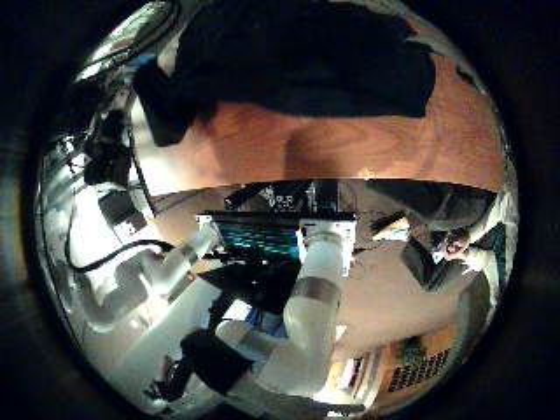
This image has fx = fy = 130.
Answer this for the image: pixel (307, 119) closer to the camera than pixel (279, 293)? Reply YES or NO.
YES.
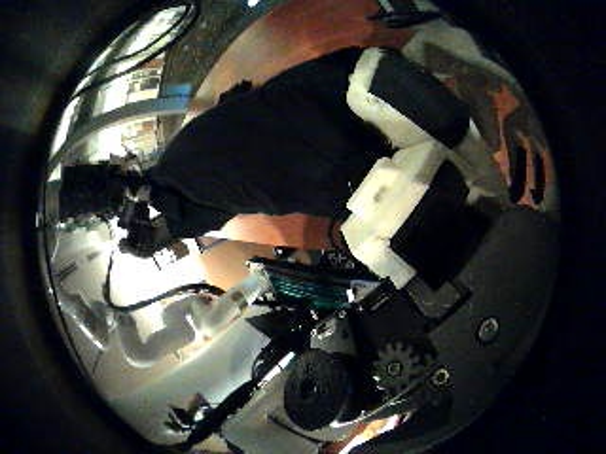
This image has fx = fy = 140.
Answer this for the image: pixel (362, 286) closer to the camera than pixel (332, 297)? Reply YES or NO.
YES.
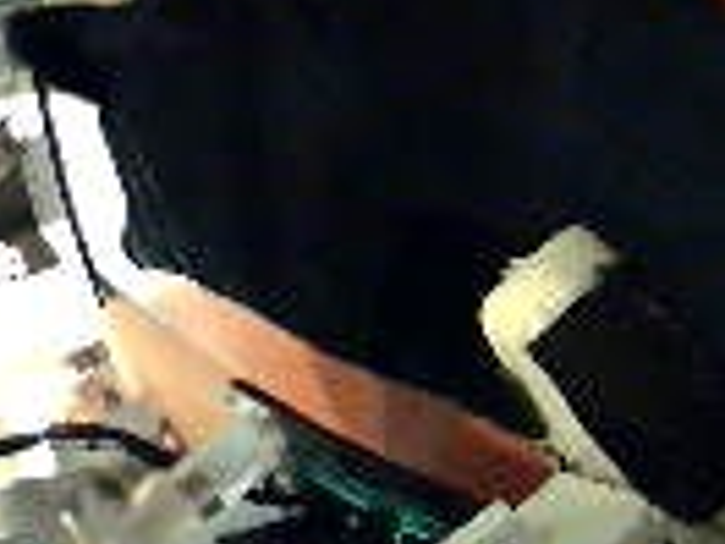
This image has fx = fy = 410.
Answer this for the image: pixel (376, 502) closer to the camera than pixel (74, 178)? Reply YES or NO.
YES.
